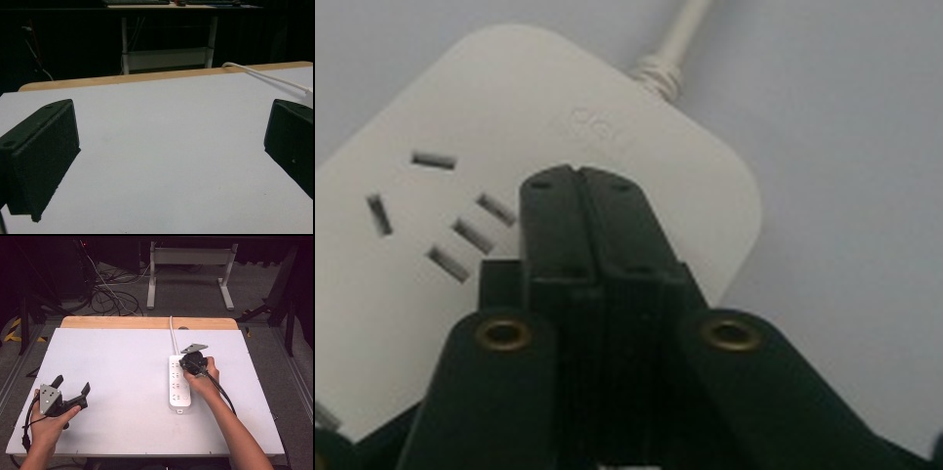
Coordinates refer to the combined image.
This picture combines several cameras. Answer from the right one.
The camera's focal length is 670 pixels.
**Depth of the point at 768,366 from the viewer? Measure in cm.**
7.2 centimeters, roughly.

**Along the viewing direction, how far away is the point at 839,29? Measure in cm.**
Close to 19.9 centimeters.

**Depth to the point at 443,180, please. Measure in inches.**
Roughly 4.3 inches from the viewpoint.

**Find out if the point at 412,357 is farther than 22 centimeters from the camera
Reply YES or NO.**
NO

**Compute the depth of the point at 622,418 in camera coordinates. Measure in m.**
Roughly 0.082 meters.

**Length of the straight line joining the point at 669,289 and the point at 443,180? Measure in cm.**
Somewhere around 5.0 centimeters.

